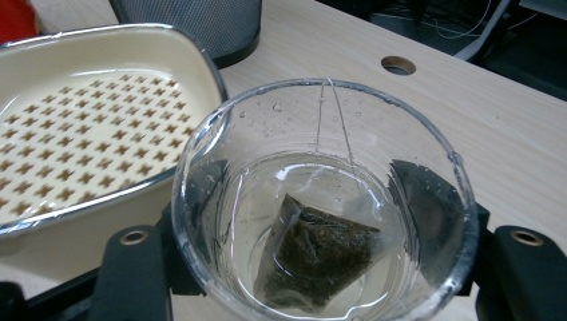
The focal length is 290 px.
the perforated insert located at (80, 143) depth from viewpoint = 16.0 cm
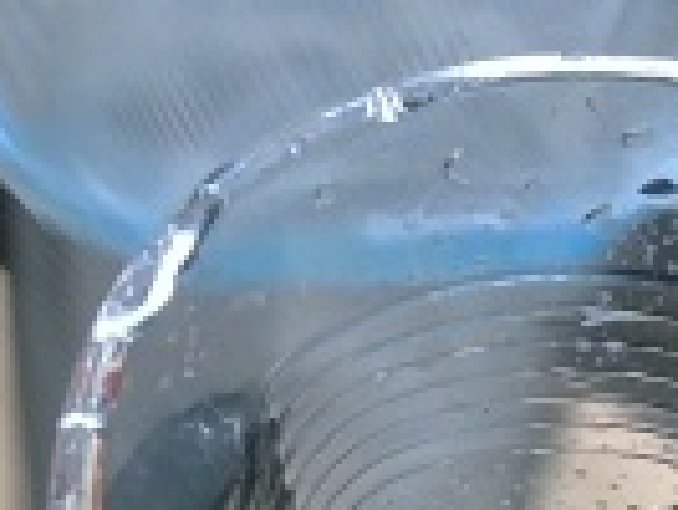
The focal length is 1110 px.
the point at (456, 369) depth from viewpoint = 14.4 cm
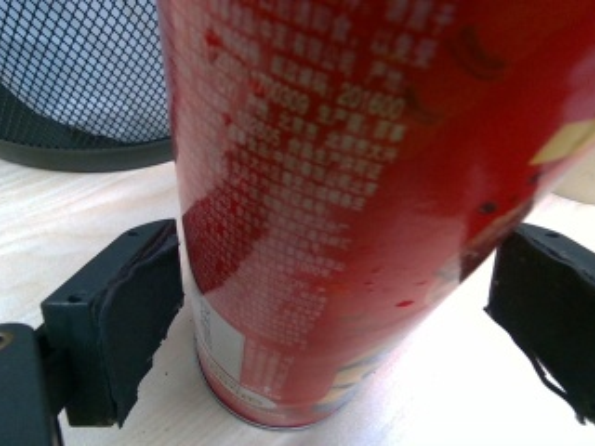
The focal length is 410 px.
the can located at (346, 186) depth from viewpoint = 5.3 cm
